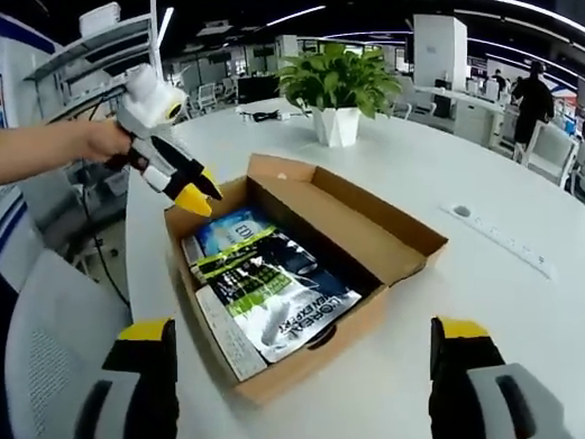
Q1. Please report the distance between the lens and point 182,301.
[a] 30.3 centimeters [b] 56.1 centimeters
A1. a

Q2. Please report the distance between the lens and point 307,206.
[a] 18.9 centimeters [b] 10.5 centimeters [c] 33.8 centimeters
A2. c

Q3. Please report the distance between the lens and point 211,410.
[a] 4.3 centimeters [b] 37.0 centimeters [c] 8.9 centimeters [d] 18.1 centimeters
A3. d

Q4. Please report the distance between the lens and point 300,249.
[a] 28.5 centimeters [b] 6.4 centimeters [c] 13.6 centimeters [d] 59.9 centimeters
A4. a

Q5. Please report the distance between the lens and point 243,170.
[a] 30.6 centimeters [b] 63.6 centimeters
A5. b

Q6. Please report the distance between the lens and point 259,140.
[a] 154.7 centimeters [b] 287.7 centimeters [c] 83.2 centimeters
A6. c

